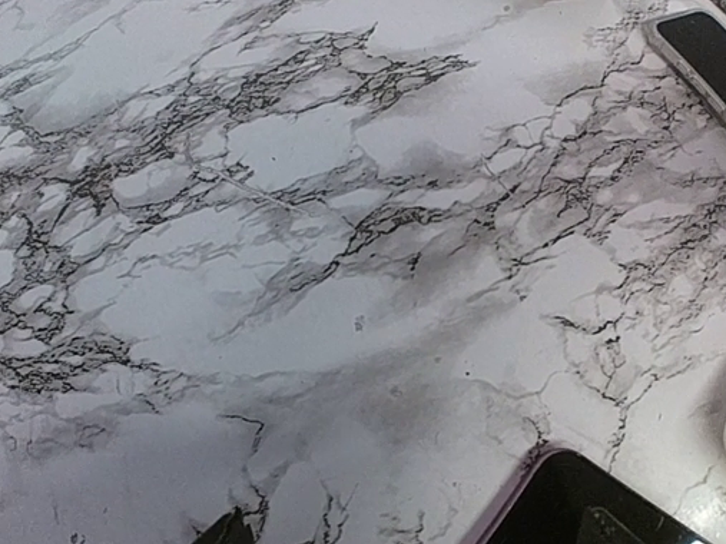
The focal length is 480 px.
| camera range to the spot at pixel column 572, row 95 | 216 millimetres |
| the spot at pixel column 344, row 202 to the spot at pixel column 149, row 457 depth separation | 35 millimetres |
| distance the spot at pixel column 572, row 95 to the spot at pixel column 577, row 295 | 108 millimetres |
